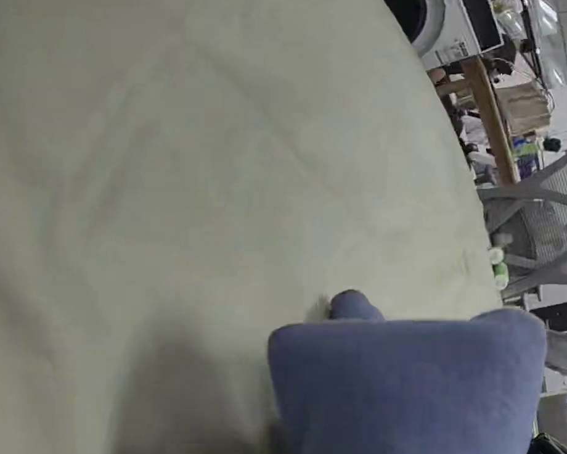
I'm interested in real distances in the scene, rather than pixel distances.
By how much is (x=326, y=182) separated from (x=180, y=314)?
0.112 meters

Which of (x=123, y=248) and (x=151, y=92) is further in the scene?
(x=151, y=92)

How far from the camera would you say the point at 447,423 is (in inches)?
1.94

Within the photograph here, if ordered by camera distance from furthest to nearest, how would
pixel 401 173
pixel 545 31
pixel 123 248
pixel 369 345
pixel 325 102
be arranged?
1. pixel 545 31
2. pixel 401 173
3. pixel 325 102
4. pixel 123 248
5. pixel 369 345

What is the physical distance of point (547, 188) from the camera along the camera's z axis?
1012 mm

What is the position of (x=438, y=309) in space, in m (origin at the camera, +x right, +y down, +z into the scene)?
(0.132, 0.069, 0.274)

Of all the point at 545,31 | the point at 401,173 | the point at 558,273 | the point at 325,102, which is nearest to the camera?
the point at 325,102

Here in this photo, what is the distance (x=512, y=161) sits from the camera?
4.533 ft

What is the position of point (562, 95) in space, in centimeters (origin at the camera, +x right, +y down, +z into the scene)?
(480.5, -291.7, 498.6)

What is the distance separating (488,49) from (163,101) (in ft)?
4.448

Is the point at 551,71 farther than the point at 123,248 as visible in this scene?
Yes

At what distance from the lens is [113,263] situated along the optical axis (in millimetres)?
84

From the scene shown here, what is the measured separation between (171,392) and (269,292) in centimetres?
5.2

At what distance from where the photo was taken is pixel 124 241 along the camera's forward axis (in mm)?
88

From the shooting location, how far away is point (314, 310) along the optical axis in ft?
0.460

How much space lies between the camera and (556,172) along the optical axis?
991mm

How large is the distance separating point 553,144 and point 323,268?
15.732ft

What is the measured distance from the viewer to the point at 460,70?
1.241 meters

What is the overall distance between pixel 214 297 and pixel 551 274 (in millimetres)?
1316

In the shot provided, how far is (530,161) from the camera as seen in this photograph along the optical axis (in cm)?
165.5

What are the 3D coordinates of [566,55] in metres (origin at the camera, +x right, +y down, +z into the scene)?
(5.615, -4.413, 5.673)

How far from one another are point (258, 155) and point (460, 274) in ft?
1.147

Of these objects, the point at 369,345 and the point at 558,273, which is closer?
the point at 369,345
